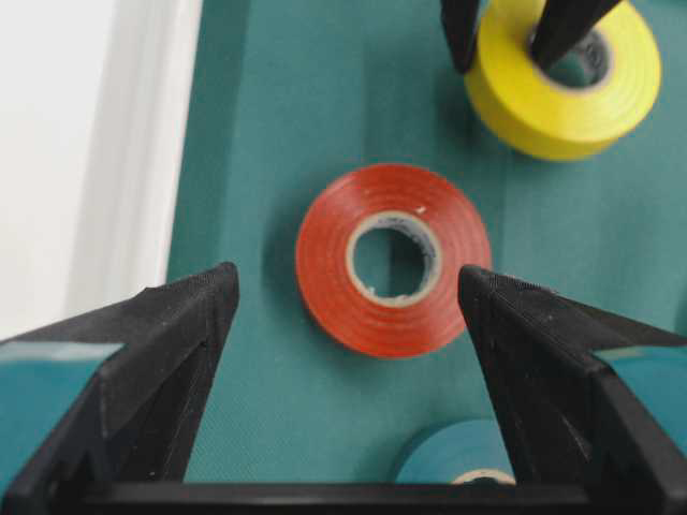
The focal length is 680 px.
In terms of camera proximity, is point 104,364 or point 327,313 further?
point 327,313

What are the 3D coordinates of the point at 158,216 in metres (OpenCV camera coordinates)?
(-0.057, -0.012, 0.224)

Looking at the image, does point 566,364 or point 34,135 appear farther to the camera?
point 34,135

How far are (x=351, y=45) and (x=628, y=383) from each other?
229 mm

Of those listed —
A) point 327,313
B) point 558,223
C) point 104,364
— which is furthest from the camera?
point 558,223

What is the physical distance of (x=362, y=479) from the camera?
10.06 inches

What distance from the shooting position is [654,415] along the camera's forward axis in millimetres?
84

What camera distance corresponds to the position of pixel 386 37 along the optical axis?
11.46 inches

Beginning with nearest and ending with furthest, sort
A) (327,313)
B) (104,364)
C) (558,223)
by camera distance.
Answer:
1. (104,364)
2. (327,313)
3. (558,223)

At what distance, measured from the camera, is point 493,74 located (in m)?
0.251

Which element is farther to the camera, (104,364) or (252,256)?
(252,256)

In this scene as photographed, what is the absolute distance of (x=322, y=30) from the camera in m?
0.288

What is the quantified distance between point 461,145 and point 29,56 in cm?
17.7

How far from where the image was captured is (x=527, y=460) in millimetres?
127

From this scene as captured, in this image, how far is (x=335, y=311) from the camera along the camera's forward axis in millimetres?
248

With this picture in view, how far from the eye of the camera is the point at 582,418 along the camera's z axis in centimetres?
9.6

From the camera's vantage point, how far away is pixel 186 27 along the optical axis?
0.236m

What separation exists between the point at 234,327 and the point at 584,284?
5.63 inches

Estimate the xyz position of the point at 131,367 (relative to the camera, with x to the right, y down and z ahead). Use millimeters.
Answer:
(-31, 18, 106)

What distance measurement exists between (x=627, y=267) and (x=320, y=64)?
0.153 m

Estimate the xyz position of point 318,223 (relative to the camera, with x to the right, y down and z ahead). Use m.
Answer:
(-0.005, -0.011, 0.254)

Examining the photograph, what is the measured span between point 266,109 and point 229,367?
0.105m

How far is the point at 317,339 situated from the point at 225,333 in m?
0.108
